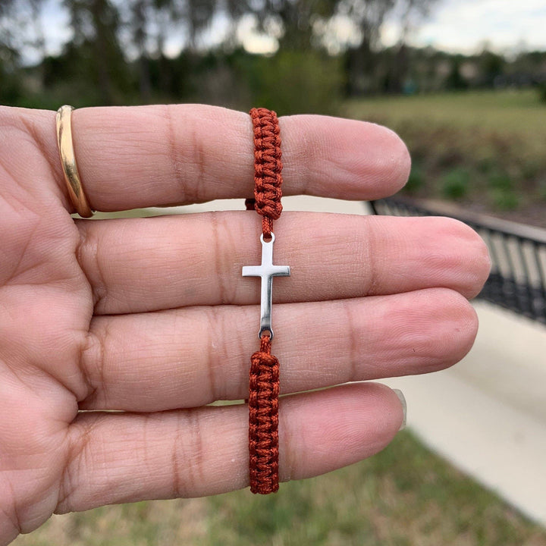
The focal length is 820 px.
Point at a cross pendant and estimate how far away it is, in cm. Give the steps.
Pixel: (266, 282)
Edges: (271, 233), (271, 338)
Apparent size = 338 − 233 = 105 px
Real size ≈ 2.0 cm
Distance from the camera = focal length × real size ÷ apparent size = 820 × 2.0 ÷ 105 = 15.6 cm
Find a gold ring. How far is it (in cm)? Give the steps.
Pixel: (70, 161)
Edges: (60, 108), (82, 217)
Apparent size = √((82 − 60)² + (217 − 108)²) = 111 px
Real size ≈ 2.1 cm
Distance from the camera = focal length × real size ÷ apparent size = 820 × 2.1 ÷ 111 = 15.5 cm
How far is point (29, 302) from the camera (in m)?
0.150
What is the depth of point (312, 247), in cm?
15.6
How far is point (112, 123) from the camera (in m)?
0.154
